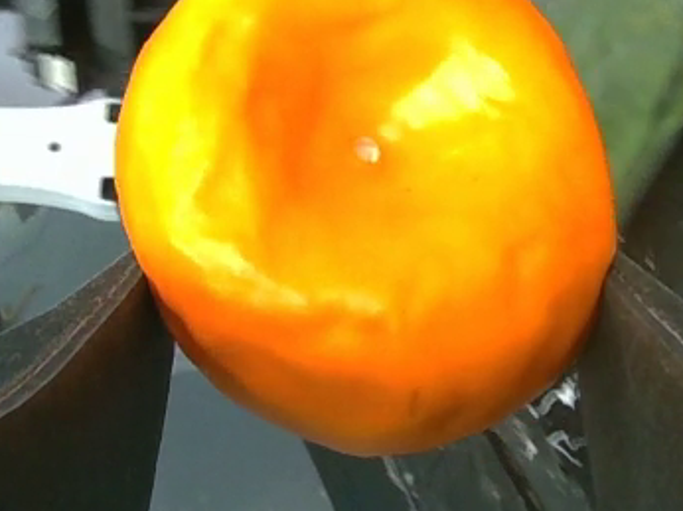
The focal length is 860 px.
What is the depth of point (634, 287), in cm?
11.7
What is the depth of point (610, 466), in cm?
11.6
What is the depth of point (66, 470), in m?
0.09
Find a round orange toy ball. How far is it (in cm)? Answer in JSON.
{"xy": [362, 170], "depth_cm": 12.1}
